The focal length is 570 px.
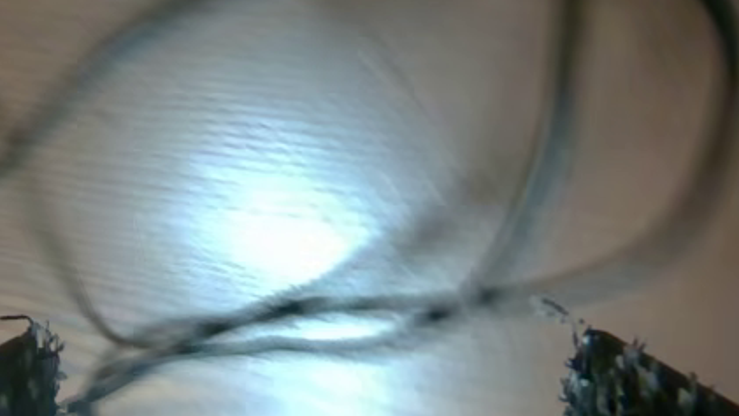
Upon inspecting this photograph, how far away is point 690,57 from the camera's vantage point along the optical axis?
0.17m

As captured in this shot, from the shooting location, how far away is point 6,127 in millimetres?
190

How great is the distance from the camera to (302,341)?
0.22 metres

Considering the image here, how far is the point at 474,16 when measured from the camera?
0.16 m

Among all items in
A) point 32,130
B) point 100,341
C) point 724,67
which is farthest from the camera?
point 100,341

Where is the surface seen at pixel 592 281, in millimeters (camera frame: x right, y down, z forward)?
(71, 24, 196)

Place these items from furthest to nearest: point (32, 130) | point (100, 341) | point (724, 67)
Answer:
point (100, 341) > point (32, 130) > point (724, 67)

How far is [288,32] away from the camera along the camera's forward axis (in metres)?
0.17

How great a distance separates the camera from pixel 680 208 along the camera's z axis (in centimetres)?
18.3

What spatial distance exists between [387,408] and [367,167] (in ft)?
0.33

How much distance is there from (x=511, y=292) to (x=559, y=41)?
83mm

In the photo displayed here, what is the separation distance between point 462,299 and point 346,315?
41 mm

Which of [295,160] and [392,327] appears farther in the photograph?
[392,327]

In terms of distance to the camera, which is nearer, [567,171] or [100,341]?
[567,171]

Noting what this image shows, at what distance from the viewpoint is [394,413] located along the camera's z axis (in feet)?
0.74

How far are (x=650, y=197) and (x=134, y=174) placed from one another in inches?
6.60

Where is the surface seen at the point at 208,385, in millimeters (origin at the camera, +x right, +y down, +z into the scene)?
(-67, 73, 231)

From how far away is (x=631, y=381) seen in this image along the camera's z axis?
88 millimetres

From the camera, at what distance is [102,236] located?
0.20 m

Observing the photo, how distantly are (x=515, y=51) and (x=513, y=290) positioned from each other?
0.261ft

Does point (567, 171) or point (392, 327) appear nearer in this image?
point (567, 171)

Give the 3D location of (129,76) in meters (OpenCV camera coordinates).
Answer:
(-0.080, -0.044, 0.179)

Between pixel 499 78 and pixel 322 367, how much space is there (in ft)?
0.41
